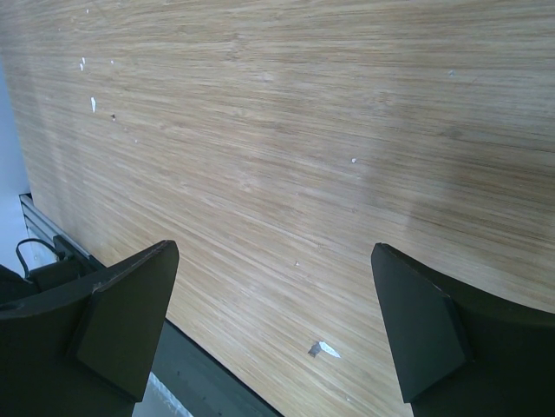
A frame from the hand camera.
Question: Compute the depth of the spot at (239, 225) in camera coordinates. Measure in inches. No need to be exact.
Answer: 10 in

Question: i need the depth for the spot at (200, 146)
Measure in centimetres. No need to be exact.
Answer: 26 cm

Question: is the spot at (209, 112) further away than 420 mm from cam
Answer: no

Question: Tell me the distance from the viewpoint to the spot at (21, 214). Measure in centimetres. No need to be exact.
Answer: 72 cm

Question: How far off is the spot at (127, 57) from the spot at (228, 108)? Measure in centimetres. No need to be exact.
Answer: 14 cm

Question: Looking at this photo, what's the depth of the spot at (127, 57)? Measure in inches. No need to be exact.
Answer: 12 in

